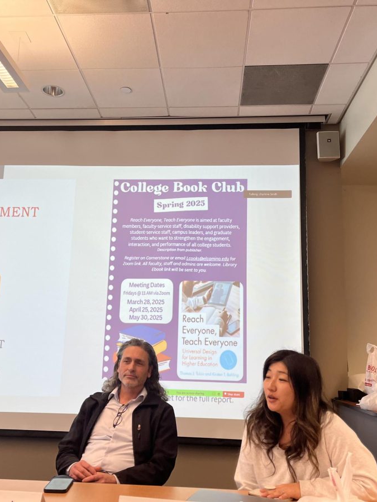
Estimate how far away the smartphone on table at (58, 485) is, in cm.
153.4
